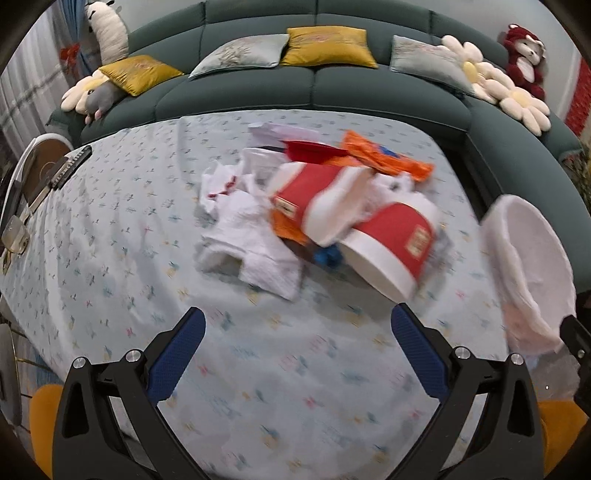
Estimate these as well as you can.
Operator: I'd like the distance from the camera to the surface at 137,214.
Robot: 27.6 centimeters
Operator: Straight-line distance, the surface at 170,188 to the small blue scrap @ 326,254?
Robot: 25.5 centimeters
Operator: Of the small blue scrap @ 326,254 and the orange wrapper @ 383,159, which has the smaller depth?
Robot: The small blue scrap
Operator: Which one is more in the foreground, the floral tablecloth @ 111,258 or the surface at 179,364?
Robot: The surface at 179,364
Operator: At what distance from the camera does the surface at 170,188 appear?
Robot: 30.2 centimeters
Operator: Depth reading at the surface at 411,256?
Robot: 17.2 centimeters
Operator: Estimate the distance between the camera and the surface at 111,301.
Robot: 20.0 centimeters
